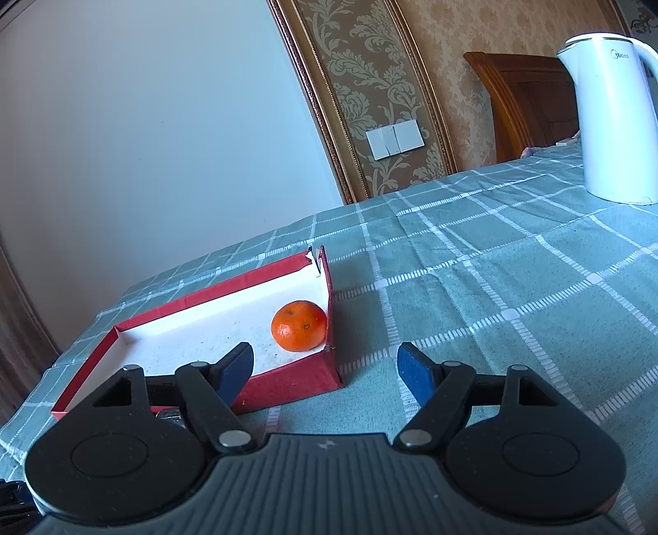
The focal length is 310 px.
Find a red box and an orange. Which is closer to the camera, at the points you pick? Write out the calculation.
Red box: pixel (188, 329), depth ≈ 34.8 cm
Orange: pixel (300, 324), depth ≈ 23.2 cm
Depths: 23.2 < 34.8
Answer: orange
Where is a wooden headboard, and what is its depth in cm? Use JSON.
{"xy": [531, 89], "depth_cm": 83.0}
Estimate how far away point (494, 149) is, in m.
0.968
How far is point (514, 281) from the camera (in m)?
0.226
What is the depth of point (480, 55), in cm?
80.5
